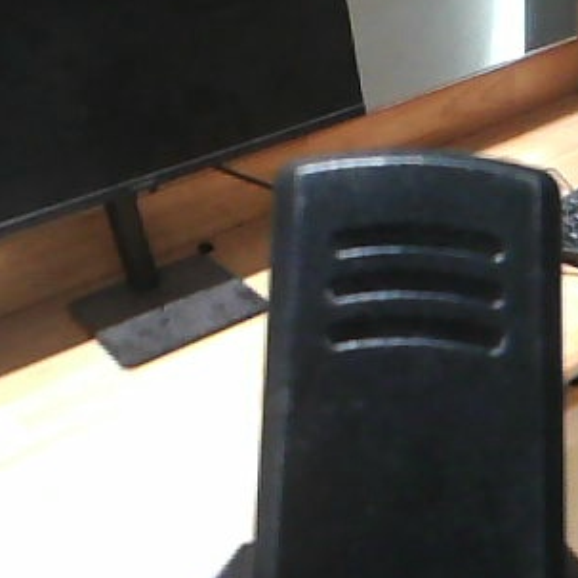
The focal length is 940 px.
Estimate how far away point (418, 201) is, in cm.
10.0
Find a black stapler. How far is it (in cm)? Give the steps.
Pixel: (407, 432)
Opposite edges: (258, 510), (563, 510)
Span in pixels = 563 - 258 = 305 px
Physical span ≈ 3.2 cm
Distance from the camera = focal length * physical span / span in pixels = 940 * 3.2 / 305 = 9.9 cm
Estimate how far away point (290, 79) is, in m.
0.942
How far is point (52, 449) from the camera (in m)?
0.815
